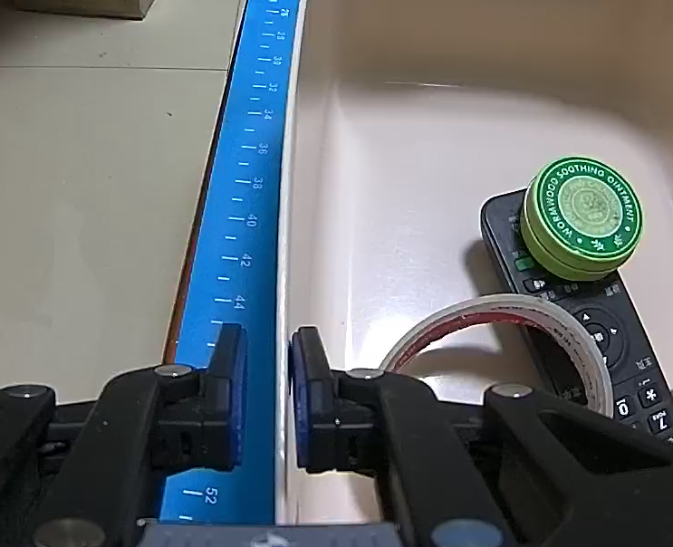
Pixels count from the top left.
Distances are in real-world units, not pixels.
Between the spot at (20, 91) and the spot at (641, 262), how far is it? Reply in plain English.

approx 35.2 inches

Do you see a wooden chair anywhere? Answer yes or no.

no

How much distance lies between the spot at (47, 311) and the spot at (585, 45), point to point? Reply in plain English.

approx 25.8 inches

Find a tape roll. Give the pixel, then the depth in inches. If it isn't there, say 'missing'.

(487, 312), 9.2 inches

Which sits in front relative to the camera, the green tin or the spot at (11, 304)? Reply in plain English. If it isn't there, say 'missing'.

The green tin is in front.

